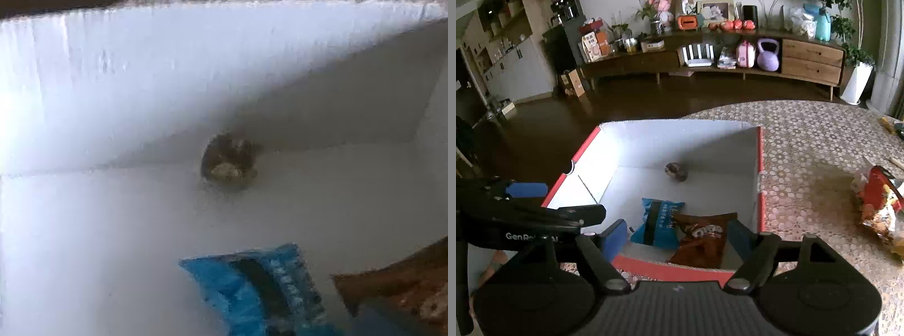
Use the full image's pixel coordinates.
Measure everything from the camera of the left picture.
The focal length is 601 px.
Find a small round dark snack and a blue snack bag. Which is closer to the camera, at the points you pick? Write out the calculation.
Small round dark snack: pixel (229, 160), depth ≈ 32.7 cm
Blue snack bag: pixel (265, 323), depth ≈ 25.4 cm
Comparison: 25.4 < 32.7
Closer to the camera: blue snack bag
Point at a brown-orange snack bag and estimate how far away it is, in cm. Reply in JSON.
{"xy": [426, 291], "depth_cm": 24.9}
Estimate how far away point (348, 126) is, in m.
0.361
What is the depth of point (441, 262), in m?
0.272
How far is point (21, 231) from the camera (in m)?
0.325
